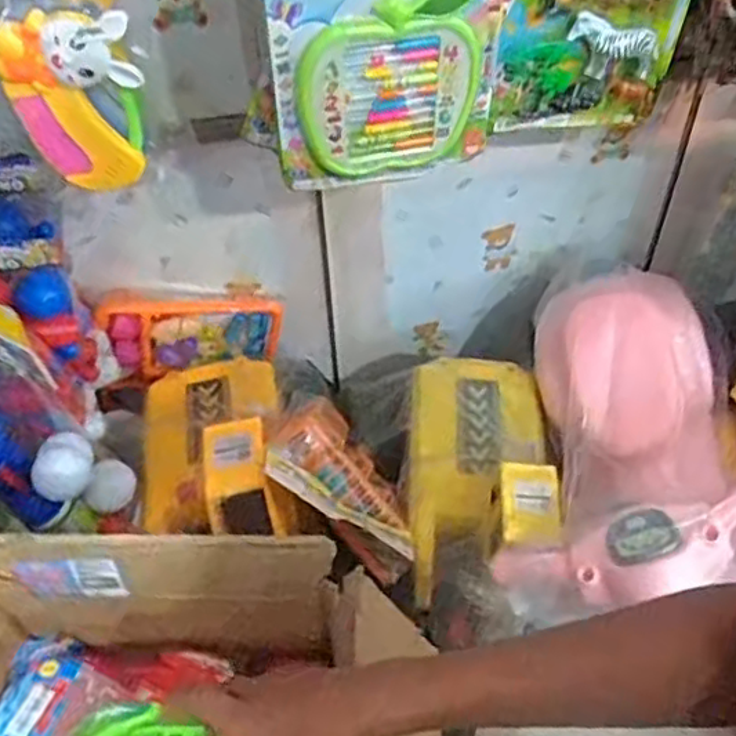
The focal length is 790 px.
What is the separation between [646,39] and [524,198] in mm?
399

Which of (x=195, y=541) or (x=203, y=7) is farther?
(x=203, y=7)

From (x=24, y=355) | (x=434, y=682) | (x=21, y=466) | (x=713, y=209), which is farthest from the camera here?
(x=713, y=209)

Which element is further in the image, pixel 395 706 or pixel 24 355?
pixel 24 355

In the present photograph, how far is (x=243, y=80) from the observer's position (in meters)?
0.993

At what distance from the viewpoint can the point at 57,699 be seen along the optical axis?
0.581m

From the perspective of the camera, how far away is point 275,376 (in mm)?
1327

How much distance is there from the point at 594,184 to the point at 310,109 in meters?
0.699

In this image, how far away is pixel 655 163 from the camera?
125.7cm

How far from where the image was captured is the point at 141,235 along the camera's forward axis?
46.27 inches

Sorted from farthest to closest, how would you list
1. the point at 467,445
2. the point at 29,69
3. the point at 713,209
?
the point at 713,209, the point at 467,445, the point at 29,69

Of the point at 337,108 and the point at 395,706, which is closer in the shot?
the point at 395,706

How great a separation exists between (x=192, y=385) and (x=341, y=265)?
0.308m

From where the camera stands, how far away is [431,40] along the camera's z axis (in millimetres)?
692

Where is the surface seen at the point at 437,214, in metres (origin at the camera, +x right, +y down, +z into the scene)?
(0.111, -0.246, 1.252)

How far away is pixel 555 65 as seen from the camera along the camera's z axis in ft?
3.008

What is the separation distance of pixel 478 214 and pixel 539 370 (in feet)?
0.891

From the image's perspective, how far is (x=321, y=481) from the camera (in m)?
1.063

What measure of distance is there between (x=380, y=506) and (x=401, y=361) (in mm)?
441

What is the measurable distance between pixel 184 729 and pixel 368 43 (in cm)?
55.7

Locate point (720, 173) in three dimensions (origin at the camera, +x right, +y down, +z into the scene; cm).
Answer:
(58.1, -32.0, 125.7)

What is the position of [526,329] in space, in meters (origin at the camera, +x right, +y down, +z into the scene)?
(0.299, -0.073, 1.478)

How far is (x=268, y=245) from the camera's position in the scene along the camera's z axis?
1249 millimetres
